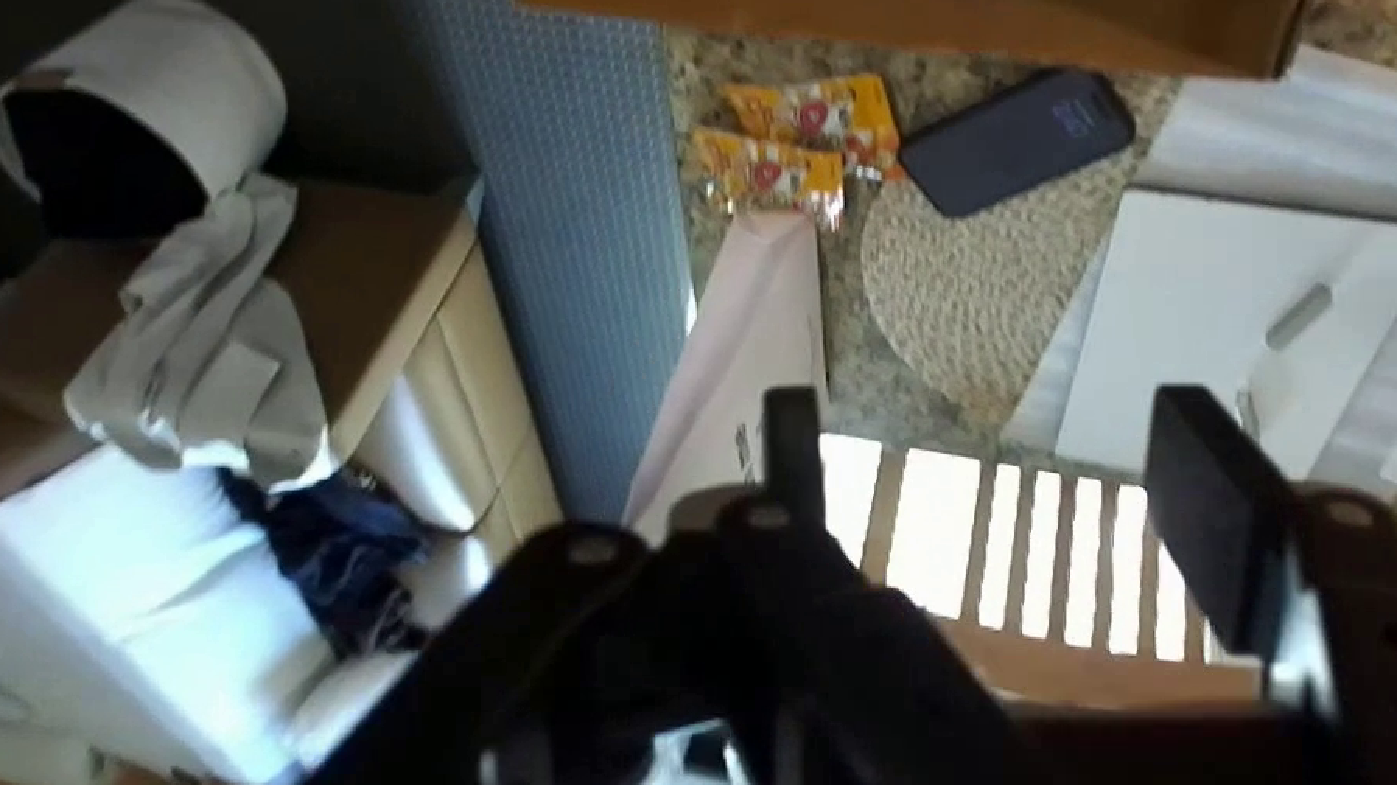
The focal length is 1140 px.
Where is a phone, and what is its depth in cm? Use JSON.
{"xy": [1052, 123], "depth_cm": 73.8}
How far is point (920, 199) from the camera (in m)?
0.82
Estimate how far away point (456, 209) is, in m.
2.28
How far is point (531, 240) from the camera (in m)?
2.43
